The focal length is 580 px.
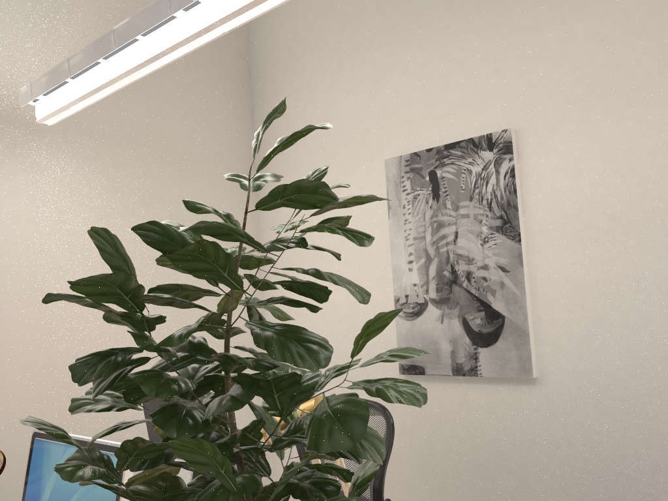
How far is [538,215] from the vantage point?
8.92ft

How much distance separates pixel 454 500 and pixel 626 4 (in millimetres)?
2462

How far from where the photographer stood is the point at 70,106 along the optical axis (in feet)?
7.68

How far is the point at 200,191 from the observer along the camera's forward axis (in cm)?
356

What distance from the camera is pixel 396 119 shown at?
3239 mm

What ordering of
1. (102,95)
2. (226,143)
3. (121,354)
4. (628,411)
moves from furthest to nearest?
(226,143) → (628,411) → (102,95) → (121,354)

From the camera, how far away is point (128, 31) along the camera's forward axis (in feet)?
6.34

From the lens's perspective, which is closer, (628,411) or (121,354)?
(121,354)

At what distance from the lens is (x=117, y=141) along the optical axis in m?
3.15

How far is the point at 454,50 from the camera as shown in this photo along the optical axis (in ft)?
9.92

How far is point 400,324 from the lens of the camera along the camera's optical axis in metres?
3.12

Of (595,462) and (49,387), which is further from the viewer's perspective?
(49,387)

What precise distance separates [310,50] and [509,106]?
4.71 feet

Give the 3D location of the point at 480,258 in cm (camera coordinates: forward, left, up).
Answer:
(284, -72, 1)

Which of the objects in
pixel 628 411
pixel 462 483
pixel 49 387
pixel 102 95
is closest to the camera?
pixel 102 95

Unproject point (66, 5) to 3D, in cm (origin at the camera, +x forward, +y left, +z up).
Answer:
(301, 139, 132)

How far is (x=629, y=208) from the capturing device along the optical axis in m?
2.47

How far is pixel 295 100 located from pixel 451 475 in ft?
7.95

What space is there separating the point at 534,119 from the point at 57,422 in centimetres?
269

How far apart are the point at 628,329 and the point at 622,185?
0.62 m

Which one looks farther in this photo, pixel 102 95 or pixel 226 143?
pixel 226 143

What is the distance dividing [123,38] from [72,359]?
1.62 m

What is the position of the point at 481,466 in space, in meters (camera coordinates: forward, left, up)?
(2.86, -0.73, -1.02)
